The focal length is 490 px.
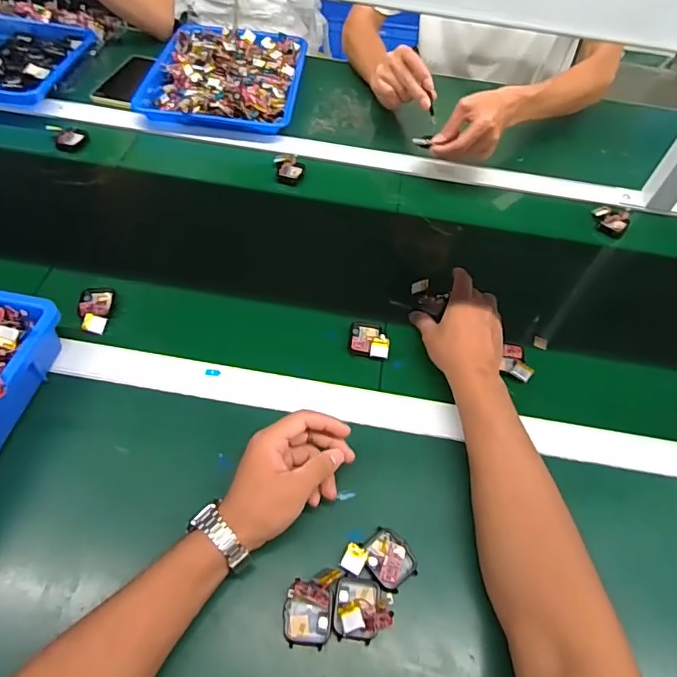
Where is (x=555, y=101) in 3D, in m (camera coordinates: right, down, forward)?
(0.324, -0.354, 0.740)

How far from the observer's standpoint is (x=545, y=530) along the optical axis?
0.38m

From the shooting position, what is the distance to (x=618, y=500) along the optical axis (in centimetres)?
48.9

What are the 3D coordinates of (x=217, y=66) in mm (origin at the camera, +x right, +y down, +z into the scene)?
(-205, -461, 837)

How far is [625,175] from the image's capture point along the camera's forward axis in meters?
0.82

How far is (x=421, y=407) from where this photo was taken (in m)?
0.52

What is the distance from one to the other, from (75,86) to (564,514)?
919 mm

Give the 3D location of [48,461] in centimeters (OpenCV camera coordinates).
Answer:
(-26.8, 11.4, 45.6)

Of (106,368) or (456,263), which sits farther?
(456,263)

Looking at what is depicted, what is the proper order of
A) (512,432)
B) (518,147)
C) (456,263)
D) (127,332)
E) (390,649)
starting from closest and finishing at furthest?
(390,649) < (512,432) < (127,332) < (518,147) < (456,263)

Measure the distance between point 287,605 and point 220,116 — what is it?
0.66 metres

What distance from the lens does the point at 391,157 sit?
741mm

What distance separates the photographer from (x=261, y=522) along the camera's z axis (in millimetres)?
386

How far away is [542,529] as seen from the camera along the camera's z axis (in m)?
0.38

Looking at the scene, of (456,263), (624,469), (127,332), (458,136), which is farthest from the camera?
(456,263)

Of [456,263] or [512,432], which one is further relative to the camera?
[456,263]

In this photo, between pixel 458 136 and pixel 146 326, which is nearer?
pixel 146 326

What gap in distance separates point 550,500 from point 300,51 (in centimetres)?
83.9

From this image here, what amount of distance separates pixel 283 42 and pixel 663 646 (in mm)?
1013

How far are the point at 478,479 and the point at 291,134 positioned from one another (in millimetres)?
598

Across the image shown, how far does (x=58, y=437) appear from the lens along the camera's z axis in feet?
1.54

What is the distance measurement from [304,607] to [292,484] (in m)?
0.10

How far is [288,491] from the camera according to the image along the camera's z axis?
39.7cm
